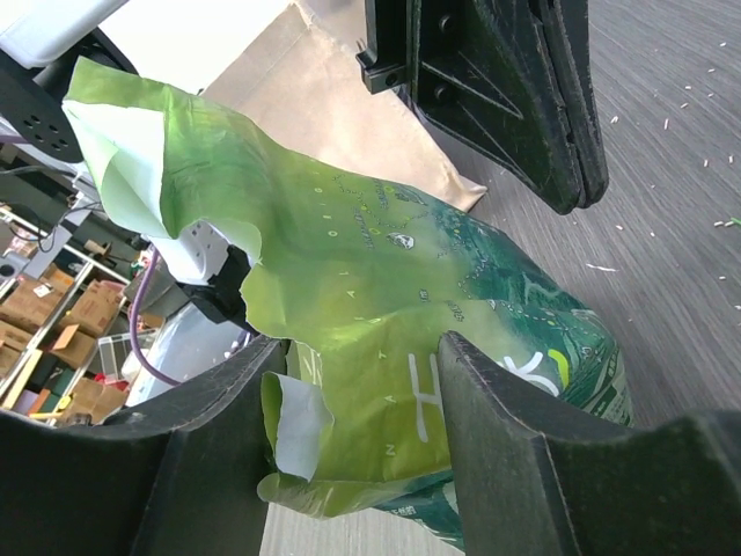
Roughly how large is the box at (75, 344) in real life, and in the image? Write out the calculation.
Actual size ≈ 25.5 cm
Edge pixels: (64, 360), (83, 334)
Apparent size = sqrt((83 - 64)^2 + (360 - 334)^2) = 32 px
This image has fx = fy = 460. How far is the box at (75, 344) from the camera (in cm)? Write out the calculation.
Depth = focal length * actual size / apparent size = 460 * 25.5 / 32 = 366.6 cm
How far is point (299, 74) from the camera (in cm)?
41.6
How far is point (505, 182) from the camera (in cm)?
46.4
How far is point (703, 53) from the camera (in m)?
0.37
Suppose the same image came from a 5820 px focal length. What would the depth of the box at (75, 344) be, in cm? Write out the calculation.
Depth = focal length * actual size / apparent size = 5820 * 25.5 / 32 = 4637.8 cm
